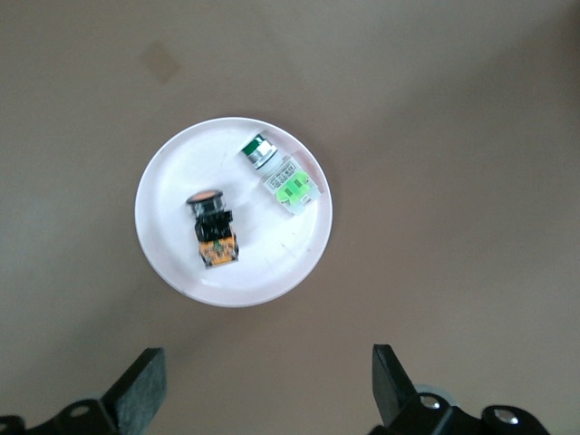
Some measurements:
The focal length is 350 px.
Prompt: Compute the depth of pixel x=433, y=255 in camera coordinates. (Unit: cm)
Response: ~40.0 centimetres.

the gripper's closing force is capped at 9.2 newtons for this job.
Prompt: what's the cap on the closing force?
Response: 9.2 newtons

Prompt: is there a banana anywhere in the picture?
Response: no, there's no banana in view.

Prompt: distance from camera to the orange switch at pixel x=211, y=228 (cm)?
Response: ~32.2 centimetres.

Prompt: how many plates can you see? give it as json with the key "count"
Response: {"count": 1}

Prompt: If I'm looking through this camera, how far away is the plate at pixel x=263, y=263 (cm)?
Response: ~36.7 centimetres.

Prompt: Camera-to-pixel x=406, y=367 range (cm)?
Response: ~43.4 centimetres.

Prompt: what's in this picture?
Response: a round white plate holding two small switch-like parts, one with green and one with orange, sits on a plain brownish surface with dark gripper fingers at the bottom edge.

